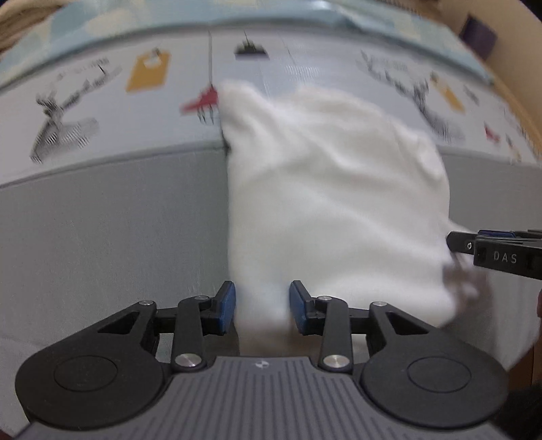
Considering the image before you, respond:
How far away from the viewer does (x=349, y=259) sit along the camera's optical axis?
166mm

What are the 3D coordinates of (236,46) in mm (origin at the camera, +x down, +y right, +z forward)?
(-313, -50, 355)

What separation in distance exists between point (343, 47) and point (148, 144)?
0.429 meters

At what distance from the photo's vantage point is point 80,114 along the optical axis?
0.844 ft

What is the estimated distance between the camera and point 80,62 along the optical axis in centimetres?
31.6

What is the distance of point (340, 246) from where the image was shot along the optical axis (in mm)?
169

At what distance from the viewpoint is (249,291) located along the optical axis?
153mm

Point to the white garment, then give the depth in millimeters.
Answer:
(325,202), 177 millimeters

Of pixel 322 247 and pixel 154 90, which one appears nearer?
pixel 322 247

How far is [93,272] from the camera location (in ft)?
0.603

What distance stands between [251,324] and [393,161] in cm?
18.6

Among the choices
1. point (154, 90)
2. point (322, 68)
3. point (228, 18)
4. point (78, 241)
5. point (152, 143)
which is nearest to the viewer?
point (78, 241)

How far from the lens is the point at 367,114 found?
21.8 centimetres

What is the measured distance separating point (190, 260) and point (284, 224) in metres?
0.087

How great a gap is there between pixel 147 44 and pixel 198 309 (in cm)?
49.4

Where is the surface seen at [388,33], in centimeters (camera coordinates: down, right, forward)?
(-52.4, 33.4, 47.2)

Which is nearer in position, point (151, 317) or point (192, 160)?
point (151, 317)

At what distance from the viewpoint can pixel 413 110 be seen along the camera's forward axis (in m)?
0.340
